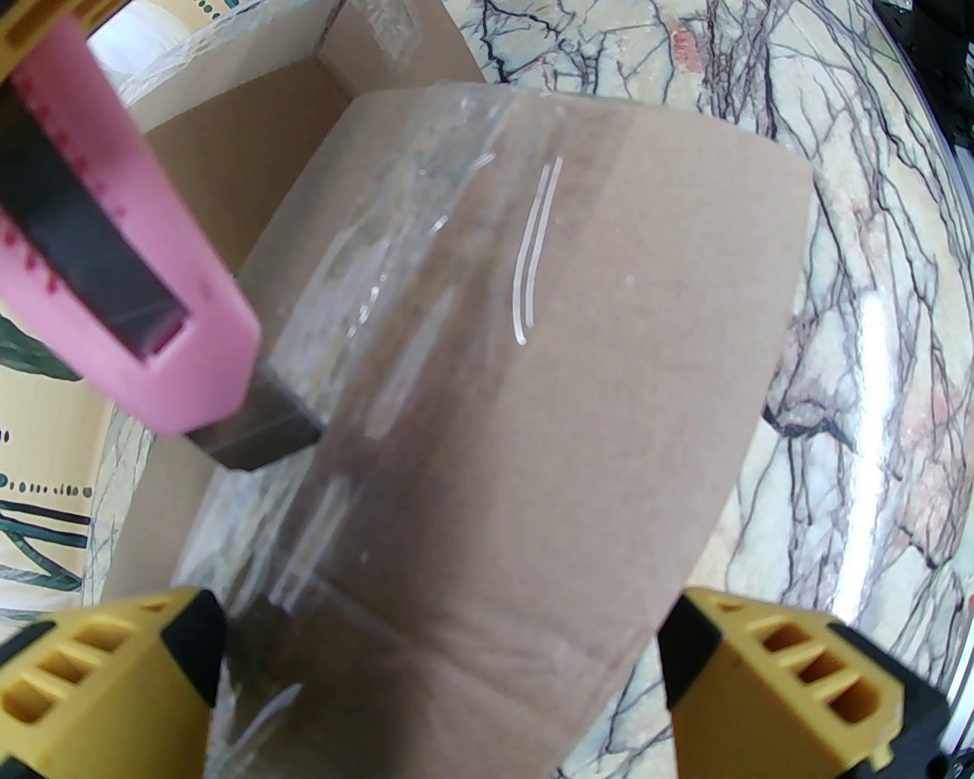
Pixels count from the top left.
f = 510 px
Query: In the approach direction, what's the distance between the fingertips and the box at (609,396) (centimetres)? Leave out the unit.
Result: 0.9
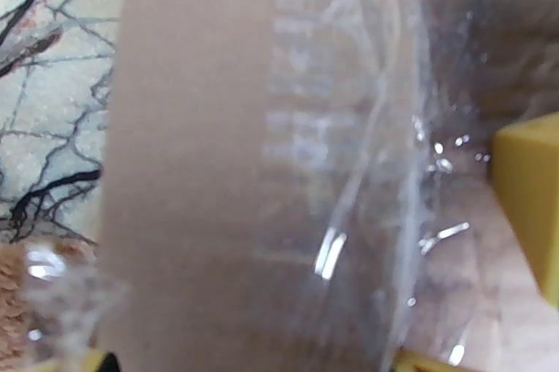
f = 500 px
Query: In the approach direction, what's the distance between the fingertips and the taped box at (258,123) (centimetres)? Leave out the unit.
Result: 2.8
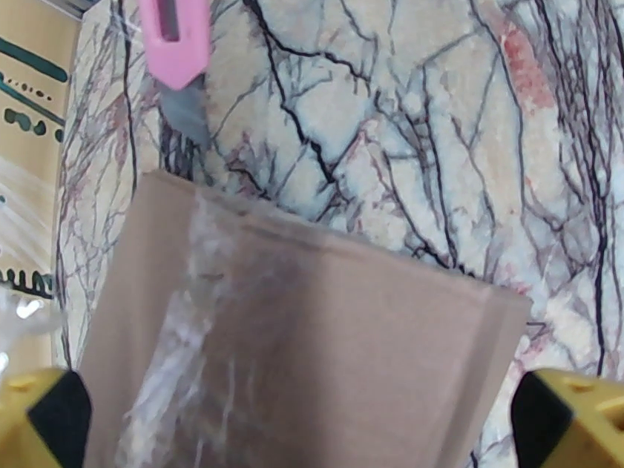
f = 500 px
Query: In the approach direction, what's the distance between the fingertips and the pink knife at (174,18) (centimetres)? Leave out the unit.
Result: 9.3
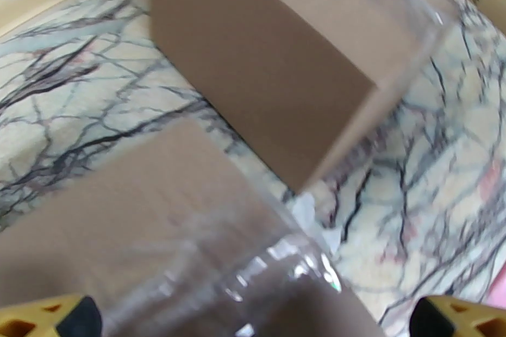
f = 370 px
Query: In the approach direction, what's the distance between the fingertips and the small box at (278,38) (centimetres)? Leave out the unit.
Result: 15.6
